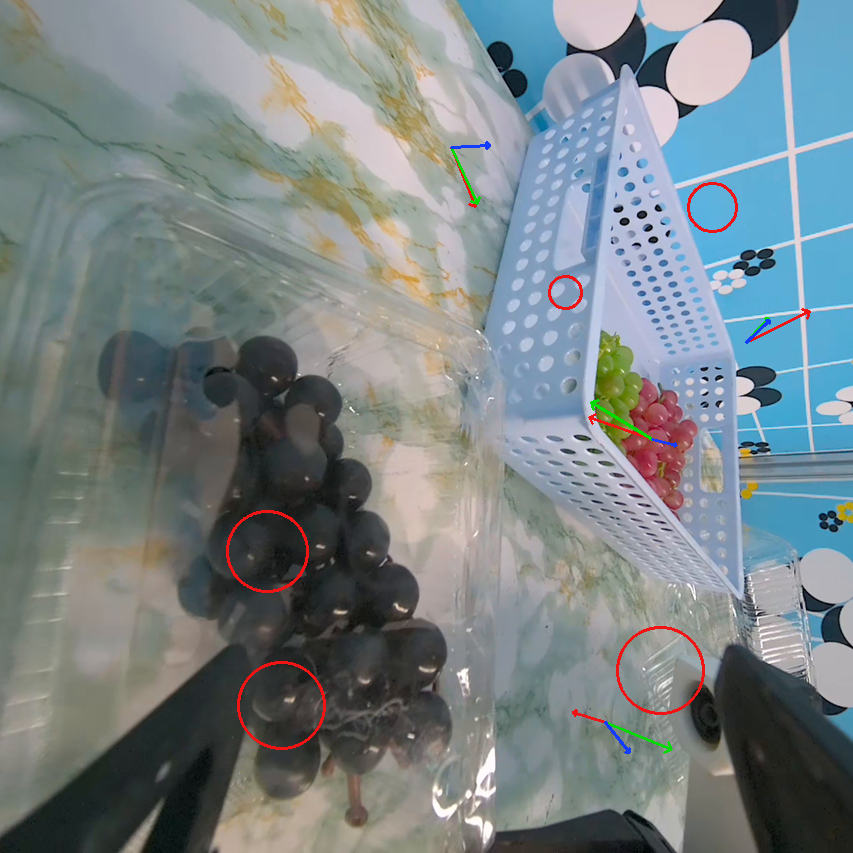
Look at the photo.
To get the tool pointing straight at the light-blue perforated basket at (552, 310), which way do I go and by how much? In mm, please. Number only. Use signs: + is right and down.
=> (43, -13)
